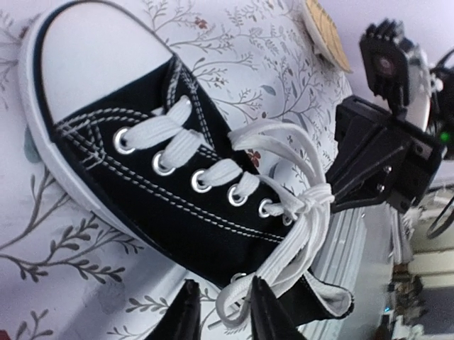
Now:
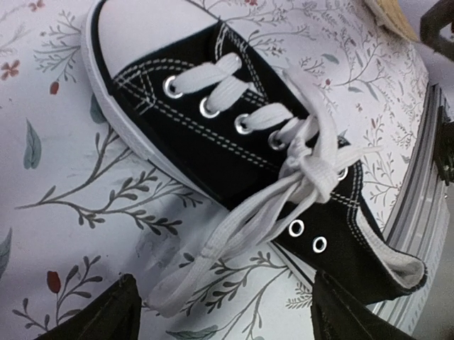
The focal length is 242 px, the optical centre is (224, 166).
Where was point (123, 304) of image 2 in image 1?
on the gripper
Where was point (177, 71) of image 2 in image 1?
[130, 122]
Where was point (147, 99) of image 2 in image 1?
[95, 154]
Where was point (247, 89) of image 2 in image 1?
[201, 144]
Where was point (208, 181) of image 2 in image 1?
[157, 238]
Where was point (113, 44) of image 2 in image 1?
[58, 80]
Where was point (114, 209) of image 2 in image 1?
[56, 260]
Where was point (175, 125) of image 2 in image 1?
[125, 183]
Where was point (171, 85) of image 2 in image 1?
[122, 138]
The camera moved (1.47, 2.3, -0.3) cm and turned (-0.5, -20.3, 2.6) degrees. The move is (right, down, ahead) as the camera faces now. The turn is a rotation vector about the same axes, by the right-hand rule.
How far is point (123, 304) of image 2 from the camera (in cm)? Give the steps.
Match in image 1: it moves with the camera, so can't triangulate
Depth ≈ 7.7 cm
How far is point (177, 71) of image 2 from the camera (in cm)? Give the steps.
Match in image 1: (130, 122)
Lens distortion: too large to triangulate
Depth ≈ 9.3 cm
